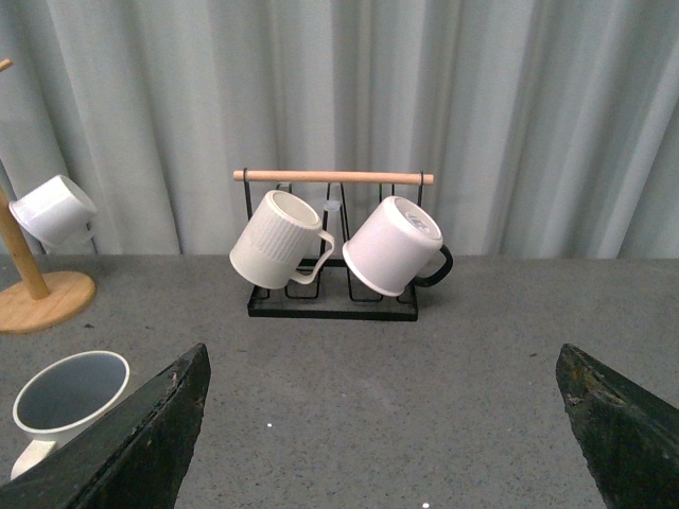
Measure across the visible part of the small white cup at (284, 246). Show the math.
Physical span ≈ 11.5 cm
Endpoints: (259, 285), (310, 206)
Span in pixels = √((310 - 259)² + (285 - 206)²) = 94 px
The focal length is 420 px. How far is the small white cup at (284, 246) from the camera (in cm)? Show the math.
Distance from the camera = focal length · physical span / span in pixels = 420 · 11.5 / 94 = 51.4 cm
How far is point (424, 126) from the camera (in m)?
0.618
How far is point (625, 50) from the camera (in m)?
0.557
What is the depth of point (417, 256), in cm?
47.6
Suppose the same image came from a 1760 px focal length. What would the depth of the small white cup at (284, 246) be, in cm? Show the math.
Distance from the camera = focal length · physical span / span in pixels = 1760 · 11.5 / 94 = 215.3 cm
